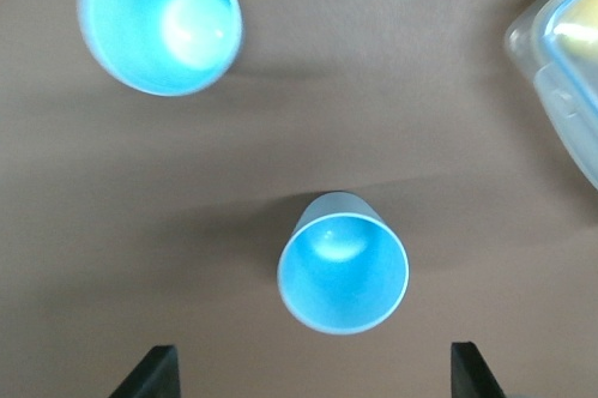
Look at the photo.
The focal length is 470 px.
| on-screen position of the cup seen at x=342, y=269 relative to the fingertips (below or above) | above |
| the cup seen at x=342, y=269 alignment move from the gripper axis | 0.9 cm right and 3.0 cm down |
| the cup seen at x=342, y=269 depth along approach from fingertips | 18.7 cm |
